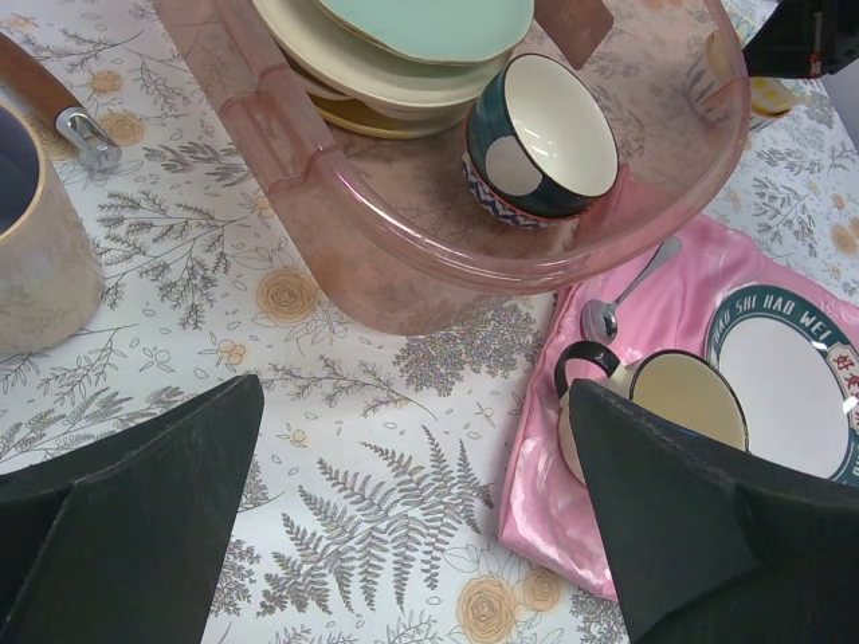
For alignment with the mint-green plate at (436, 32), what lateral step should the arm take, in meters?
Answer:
0.012 m right
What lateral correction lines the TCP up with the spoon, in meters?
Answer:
0.139 m right
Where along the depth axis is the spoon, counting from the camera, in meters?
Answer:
About 0.406 m
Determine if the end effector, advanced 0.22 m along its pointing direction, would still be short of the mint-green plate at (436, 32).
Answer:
Yes
